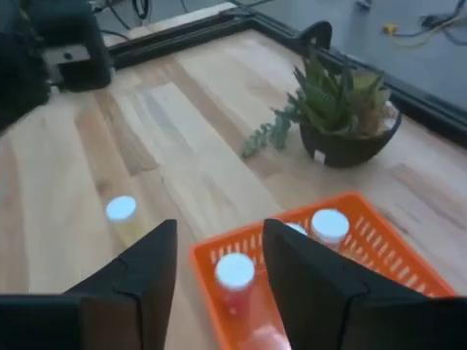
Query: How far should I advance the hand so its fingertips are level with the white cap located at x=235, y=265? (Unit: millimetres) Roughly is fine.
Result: 91
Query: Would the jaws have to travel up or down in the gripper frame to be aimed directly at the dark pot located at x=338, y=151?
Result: down
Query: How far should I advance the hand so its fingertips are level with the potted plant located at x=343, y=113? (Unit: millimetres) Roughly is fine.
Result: 208
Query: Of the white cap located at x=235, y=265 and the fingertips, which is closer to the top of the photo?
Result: the fingertips
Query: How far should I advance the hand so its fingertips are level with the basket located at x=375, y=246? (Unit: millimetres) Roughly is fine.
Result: 121
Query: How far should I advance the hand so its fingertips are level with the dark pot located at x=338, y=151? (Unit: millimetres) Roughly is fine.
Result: 221
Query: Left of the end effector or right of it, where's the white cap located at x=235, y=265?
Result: right
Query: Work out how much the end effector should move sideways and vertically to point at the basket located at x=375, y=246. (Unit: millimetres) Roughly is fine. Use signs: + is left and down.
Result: -138, +86
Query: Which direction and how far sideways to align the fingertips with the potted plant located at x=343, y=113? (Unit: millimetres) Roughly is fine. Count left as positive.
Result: -136
